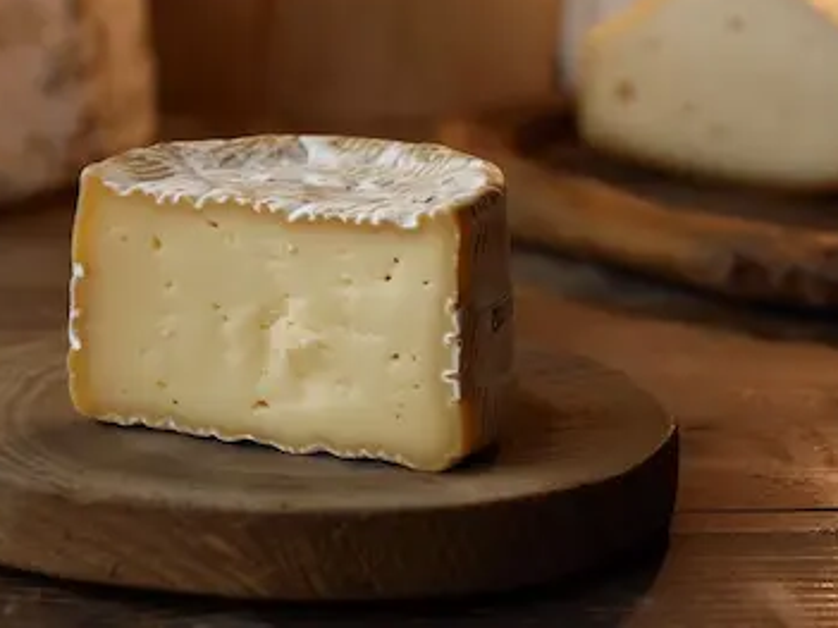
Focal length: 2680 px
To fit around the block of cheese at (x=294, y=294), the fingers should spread 120 millimeters.
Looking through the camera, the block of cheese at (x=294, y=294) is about 734 millimeters away.
